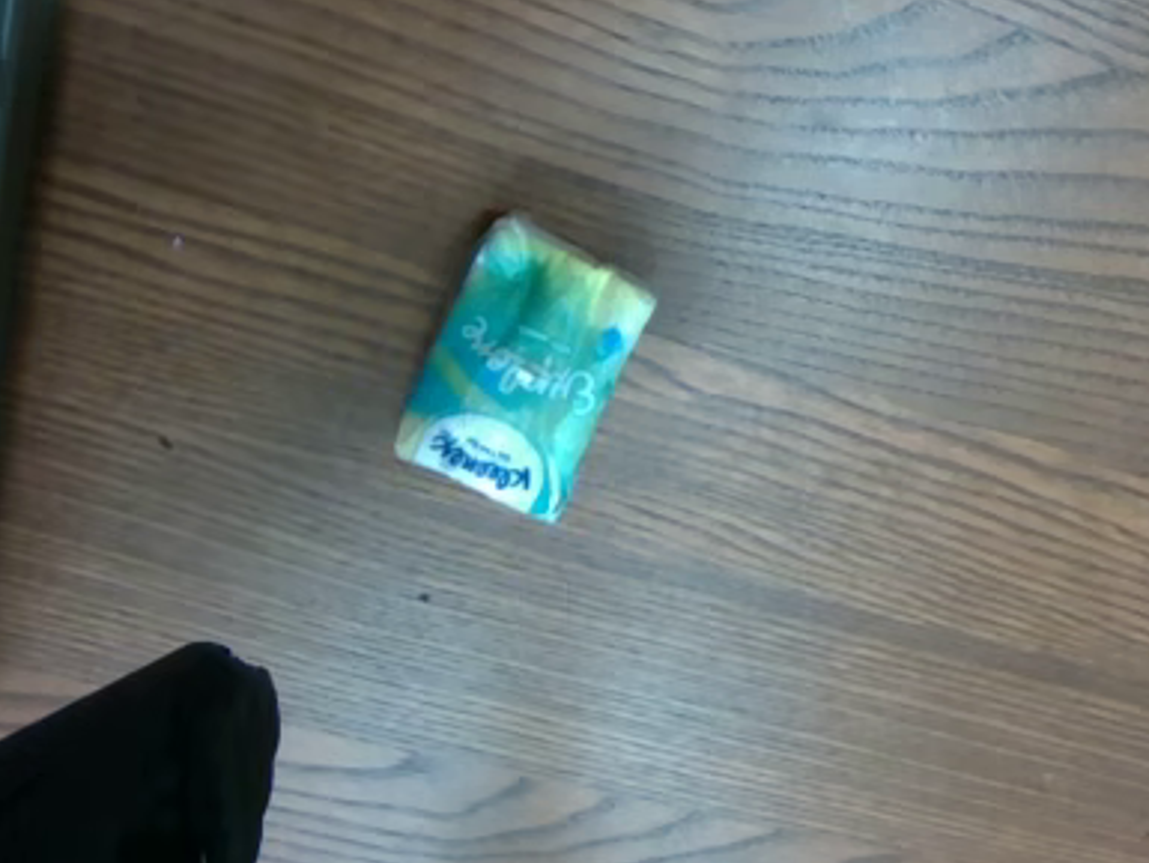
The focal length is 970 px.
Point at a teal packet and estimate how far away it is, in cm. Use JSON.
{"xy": [547, 318], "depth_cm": 26.3}
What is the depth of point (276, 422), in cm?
29.2
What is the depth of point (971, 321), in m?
0.311
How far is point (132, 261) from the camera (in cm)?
27.6
